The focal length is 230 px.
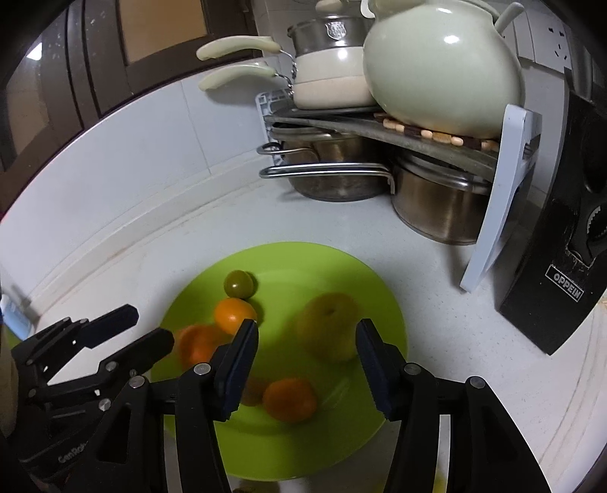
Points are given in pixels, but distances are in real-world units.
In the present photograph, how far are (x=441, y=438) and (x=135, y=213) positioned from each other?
0.525 m

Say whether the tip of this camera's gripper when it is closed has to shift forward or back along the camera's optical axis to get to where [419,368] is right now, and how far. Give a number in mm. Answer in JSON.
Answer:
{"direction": "back", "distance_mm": 56}

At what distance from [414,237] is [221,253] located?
0.242m

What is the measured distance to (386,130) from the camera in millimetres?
174

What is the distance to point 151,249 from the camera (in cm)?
33.6

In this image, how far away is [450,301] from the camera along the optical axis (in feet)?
0.609

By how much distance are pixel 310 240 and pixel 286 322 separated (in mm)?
115

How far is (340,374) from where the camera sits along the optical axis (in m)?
0.155

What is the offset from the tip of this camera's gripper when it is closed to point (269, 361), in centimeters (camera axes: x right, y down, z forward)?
(-3.1, 4.4, 4.4)

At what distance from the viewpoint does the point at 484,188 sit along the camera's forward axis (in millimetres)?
164

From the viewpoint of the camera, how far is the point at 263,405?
5.04 inches

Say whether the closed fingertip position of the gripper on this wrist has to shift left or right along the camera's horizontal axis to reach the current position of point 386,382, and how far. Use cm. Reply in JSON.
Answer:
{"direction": "right", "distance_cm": 2.7}

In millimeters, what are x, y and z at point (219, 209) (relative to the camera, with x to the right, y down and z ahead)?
(-152, -88, 383)

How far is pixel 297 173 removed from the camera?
0.269 meters

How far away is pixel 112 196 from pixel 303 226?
14.25 inches

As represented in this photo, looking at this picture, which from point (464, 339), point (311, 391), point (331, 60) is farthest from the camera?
point (331, 60)

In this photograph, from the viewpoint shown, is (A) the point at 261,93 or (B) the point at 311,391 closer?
(B) the point at 311,391

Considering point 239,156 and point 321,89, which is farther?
point 239,156

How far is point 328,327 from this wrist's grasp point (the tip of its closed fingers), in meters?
0.038

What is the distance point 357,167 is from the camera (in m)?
0.264

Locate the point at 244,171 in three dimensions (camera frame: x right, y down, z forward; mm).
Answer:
(-120, -170, 418)

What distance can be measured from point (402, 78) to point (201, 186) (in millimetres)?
376

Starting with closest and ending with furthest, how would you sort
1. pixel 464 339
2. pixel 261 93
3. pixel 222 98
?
pixel 464 339, pixel 222 98, pixel 261 93

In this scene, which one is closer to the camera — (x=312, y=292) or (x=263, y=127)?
(x=312, y=292)

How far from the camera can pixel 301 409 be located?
0.120m

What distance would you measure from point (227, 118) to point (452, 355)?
469mm

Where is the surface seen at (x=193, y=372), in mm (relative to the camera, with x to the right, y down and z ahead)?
(-42, 41, 71)
